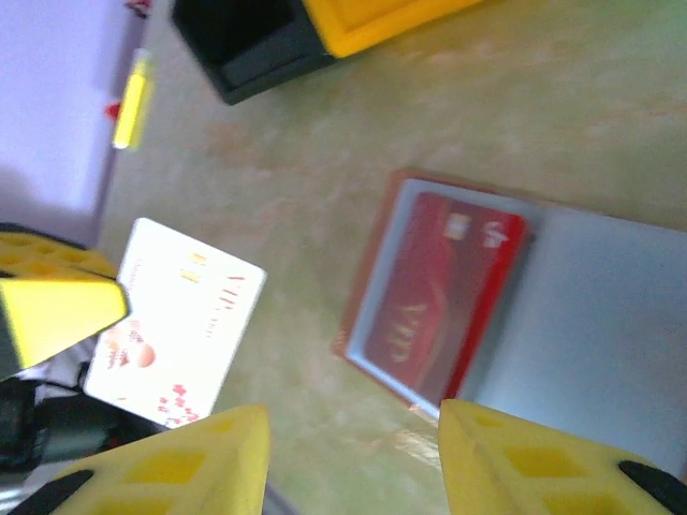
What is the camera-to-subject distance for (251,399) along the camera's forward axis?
281mm

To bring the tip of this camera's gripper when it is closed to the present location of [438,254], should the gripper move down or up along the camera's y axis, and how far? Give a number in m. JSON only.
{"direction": "up", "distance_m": 0.038}

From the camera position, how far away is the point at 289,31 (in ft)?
0.781

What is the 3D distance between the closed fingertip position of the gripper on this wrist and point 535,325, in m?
0.087

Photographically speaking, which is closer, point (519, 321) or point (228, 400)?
point (519, 321)

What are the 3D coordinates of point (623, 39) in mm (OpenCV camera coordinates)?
(104, -82, 155)

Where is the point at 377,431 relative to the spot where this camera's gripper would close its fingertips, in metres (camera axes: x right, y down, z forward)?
(0.013, 0.049, 0.113)

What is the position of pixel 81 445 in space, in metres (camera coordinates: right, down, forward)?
(-0.252, 0.178, 0.393)

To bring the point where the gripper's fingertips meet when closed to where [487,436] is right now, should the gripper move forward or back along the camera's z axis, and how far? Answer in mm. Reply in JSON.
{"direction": "back", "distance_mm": 20}

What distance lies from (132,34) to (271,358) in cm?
65.4

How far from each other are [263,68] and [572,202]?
0.678ft

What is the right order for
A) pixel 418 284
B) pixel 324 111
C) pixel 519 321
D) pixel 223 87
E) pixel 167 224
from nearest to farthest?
1. pixel 519 321
2. pixel 418 284
3. pixel 324 111
4. pixel 223 87
5. pixel 167 224

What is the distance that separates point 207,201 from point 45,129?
1.407ft

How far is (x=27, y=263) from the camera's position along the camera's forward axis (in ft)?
0.521

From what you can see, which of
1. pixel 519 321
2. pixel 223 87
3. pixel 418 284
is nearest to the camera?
pixel 519 321

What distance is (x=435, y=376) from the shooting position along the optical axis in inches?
6.95

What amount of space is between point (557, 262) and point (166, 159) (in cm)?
42.5

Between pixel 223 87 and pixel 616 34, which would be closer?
pixel 616 34

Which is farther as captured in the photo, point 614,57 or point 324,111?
point 324,111

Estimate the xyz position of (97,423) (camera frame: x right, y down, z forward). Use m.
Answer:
(-0.243, 0.161, 0.403)

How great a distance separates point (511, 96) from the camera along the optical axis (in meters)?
0.184

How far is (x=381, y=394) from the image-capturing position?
20.7cm

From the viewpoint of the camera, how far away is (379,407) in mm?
207

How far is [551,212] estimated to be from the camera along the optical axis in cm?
15.6

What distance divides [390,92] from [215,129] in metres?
0.209

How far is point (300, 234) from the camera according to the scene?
0.273 metres

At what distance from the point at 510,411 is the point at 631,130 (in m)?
0.110
